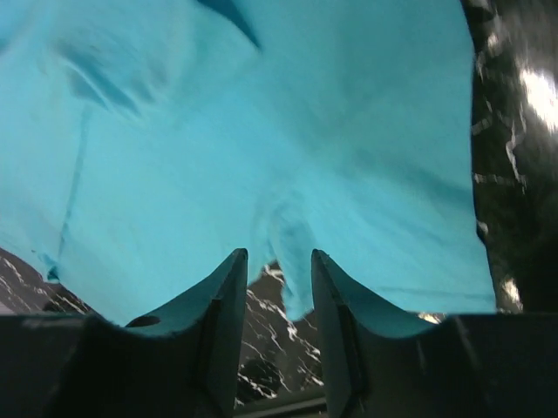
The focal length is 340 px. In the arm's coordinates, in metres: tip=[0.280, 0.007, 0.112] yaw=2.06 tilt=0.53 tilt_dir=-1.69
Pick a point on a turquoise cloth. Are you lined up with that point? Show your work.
Turquoise cloth: at (175, 135)
Going straight down, the gripper lands at: (342, 169)
Offset right in the image: about -0.132 m
Offset up in the image: about 0.005 m
Image right, in the arm's axes = (cos(yaw), sin(yaw)) = (cos(2.06), sin(2.06)) = (-0.470, 0.883)
Image up, in the arm's axes = (-sin(yaw), cos(yaw)) = (-0.883, -0.470)
Move = offset right * image right + offset up * image up = -0.132 * (-0.470, 0.883) + 0.005 * (-0.883, -0.470) = (0.058, -0.119) m
New position = tip + move = (0.280, 0.007) + (0.058, -0.119) = (0.338, -0.112) m
Distance to move = sqrt(0.058^2 + (-0.119)^2) = 0.132 m
Lined up (within 0.02 m)? 0.132 >= 0.02, so no
